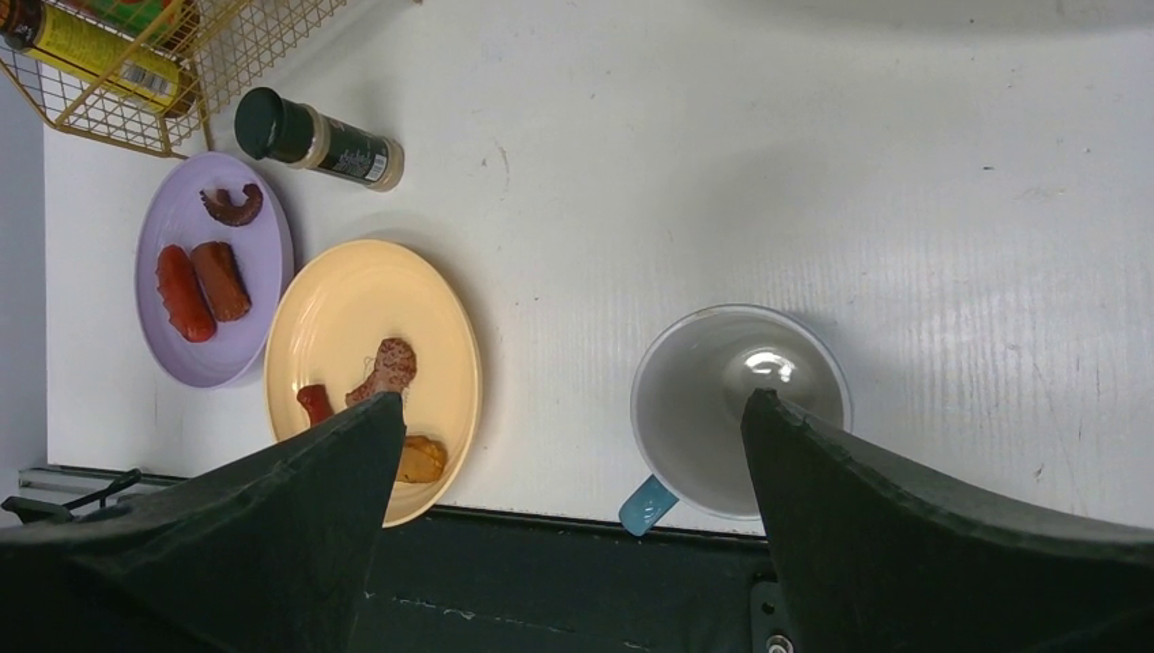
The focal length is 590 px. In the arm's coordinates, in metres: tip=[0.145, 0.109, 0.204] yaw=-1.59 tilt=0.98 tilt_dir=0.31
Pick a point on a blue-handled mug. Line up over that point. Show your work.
Blue-handled mug: pixel (690, 415)
Where the gripper would land: (722, 373)
Error right in the picture ≈ -0.006 m
Error up in the picture ≈ -0.018 m
Picture right, in the arm's axes = (cos(yaw), sin(yaw)) = (cos(-1.59), sin(-1.59)) = (-0.019, -1.000)
Picture up, in the arm's axes = (-sin(yaw), cos(yaw)) = (1.000, -0.019)
Move = error right × picture right + error up × picture up = -0.006 × (-0.019, -1.000) + (-0.018) × (1.000, -0.019) = (-0.018, 0.006) m
New position = tip + move = (0.145, 0.109) + (-0.018, 0.006) = (0.127, 0.115) m
Distance to move = √((-0.018)² + 0.006²) = 0.019 m
Lined up to begin with (within 0.02 m)? 0.019 < 0.02, so yes
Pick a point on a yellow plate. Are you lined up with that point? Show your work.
Yellow plate: pixel (366, 295)
Where the gripper would land: (722, 373)
Error right in the picture ≈ -0.262 m
Error up in the picture ≈ 0.051 m
Picture right, in the arm's axes = (cos(yaw), sin(yaw)) = (cos(-1.59), sin(-1.59)) = (-0.019, -1.000)
Picture up, in the arm's axes = (-sin(yaw), cos(yaw)) = (1.000, -0.019)
Move = error right × picture right + error up × picture up = -0.262 × (-0.019, -1.000) + 0.051 × (1.000, -0.019) = (0.056, 0.261) m
New position = tip + move = (0.145, 0.109) + (0.056, 0.261) = (0.201, 0.370) m
Distance to move = √(0.056² + 0.261²) = 0.267 m
Lined up (within 0.02 m)? 0.267 ≥ 0.02, so no
